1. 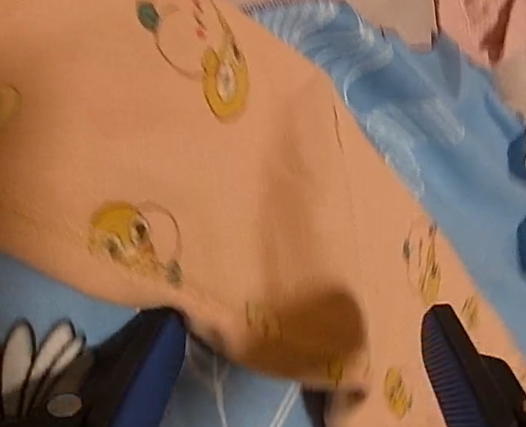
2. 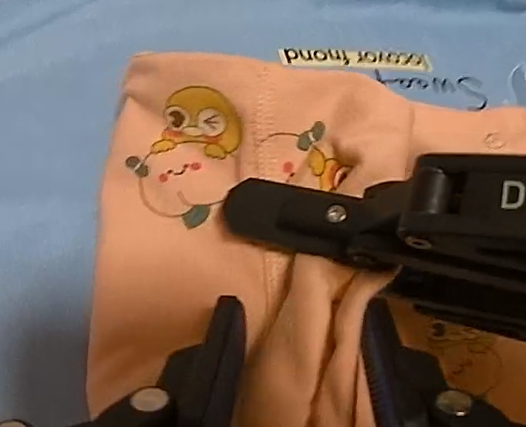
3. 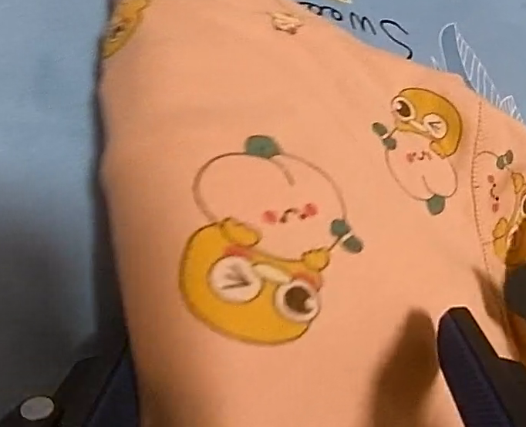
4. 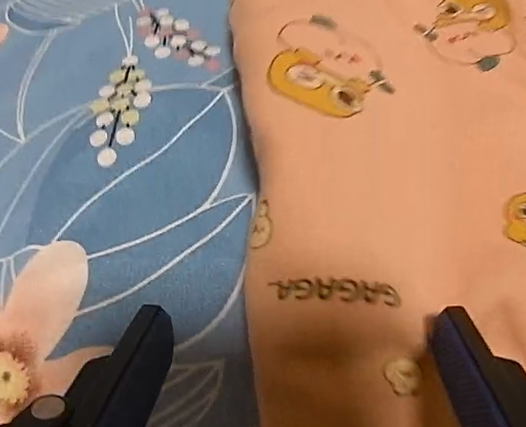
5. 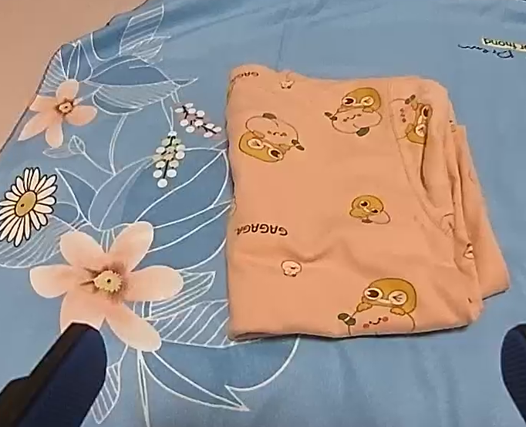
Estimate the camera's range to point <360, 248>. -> about 0.288 m
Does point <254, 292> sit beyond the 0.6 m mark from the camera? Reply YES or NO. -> NO
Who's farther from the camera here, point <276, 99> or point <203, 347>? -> point <276, 99>
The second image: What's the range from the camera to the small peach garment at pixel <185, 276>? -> about 0.143 m
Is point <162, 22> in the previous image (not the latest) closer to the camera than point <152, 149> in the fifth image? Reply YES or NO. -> YES
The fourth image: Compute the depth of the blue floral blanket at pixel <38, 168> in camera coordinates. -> about 0.173 m
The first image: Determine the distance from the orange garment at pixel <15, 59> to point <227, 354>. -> about 0.101 m
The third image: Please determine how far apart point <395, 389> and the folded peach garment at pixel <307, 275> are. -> about 0.036 m
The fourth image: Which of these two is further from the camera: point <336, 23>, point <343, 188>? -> point <336, 23>
